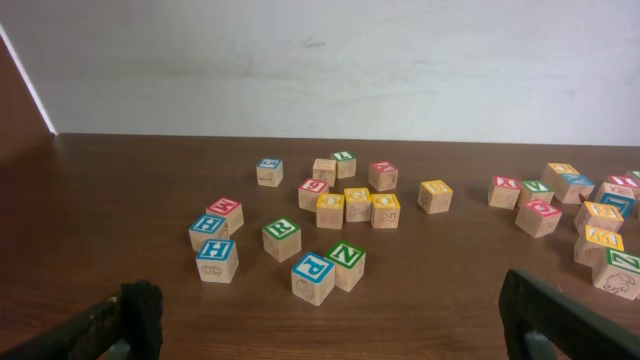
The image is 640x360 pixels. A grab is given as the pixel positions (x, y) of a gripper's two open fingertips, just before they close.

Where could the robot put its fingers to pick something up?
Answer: [[516, 212], [556, 237]]

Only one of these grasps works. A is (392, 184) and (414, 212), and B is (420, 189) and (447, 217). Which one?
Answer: B

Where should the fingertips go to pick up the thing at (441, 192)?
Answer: [[411, 205], [457, 202]]

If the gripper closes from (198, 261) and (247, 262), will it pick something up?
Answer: Yes

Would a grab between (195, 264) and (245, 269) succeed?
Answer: Yes

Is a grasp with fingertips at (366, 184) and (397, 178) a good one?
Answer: Yes

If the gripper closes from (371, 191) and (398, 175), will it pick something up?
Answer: Yes

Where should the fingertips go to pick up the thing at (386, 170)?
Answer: [[356, 175], [408, 188]]

